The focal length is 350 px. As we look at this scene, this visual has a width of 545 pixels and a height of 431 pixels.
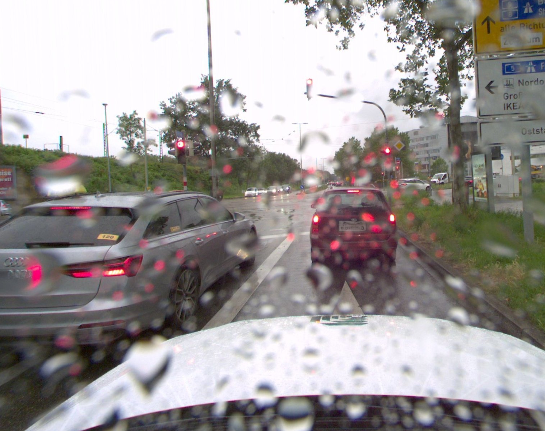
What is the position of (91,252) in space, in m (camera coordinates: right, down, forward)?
(-1.48, 0.29, 3.32)

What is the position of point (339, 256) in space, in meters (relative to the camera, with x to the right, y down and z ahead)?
(1.24, 0.72, 6.14)

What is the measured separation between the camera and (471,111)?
6190mm

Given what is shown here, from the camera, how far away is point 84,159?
4749cm

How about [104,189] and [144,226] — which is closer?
[144,226]

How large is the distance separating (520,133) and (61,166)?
41.9 m

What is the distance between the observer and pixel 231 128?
204 feet

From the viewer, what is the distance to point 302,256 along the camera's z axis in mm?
6243

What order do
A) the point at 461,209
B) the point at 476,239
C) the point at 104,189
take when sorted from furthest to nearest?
1. the point at 104,189
2. the point at 461,209
3. the point at 476,239

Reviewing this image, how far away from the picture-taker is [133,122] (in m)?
50.5

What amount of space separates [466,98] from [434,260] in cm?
324

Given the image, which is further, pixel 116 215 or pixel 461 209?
pixel 461 209

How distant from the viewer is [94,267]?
3.31 meters

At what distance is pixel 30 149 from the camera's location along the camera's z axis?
136 ft

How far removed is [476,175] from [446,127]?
3.73 ft

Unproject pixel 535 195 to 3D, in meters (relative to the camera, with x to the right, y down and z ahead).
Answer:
(15.32, -1.07, 17.85)

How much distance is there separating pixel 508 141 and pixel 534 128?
20.8 inches

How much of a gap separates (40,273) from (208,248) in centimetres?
444

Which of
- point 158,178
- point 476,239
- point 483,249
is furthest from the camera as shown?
point 158,178

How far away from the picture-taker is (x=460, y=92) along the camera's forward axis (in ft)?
20.3

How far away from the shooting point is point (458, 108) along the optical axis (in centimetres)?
627

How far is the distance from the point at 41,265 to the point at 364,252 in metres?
4.38
